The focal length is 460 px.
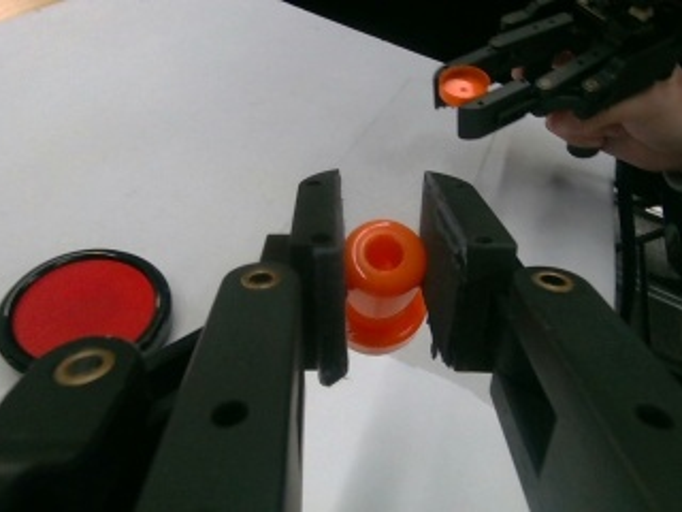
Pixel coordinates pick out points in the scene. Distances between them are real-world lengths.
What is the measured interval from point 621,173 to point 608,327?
1.272 ft

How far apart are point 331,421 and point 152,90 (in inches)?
10.84

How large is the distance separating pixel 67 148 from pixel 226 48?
0.182 m

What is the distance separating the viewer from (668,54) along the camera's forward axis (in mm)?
241

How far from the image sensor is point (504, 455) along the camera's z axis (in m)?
0.204

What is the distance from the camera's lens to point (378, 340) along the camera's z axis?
0.342ft

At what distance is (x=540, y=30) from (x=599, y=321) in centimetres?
25.5

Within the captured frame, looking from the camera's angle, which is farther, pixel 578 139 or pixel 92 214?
pixel 578 139

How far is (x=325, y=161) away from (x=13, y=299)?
0.199 m

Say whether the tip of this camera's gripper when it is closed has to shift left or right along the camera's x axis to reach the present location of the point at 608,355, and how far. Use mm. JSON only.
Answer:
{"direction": "right", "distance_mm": 27}

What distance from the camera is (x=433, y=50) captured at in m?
0.571

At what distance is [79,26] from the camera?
1.259 feet

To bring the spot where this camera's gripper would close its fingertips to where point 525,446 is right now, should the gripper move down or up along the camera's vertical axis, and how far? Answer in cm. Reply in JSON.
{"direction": "down", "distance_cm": 3.3}

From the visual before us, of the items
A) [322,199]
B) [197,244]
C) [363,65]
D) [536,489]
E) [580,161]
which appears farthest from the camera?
[363,65]

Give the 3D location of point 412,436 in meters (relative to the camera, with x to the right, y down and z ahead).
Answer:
(0.031, 0.079, 0.202)

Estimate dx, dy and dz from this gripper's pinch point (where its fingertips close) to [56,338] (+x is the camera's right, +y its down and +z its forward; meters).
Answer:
(-0.124, 0.038, 0.084)

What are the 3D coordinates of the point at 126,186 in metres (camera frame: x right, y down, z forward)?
(-0.126, -0.041, 0.273)

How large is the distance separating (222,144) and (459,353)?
0.891ft

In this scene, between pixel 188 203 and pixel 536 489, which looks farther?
pixel 188 203

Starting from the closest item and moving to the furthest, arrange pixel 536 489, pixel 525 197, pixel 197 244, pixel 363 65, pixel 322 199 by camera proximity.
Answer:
pixel 536 489, pixel 322 199, pixel 197 244, pixel 525 197, pixel 363 65

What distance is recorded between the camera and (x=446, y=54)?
1.867 ft

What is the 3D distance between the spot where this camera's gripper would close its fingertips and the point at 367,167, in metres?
0.229

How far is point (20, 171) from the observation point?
265 millimetres

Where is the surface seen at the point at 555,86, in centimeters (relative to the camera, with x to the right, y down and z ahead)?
(11.0, -8.7, 23.5)

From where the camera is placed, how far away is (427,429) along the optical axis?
0.206m

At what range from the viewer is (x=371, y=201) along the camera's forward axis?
12.00 inches

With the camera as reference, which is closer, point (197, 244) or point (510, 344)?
point (510, 344)
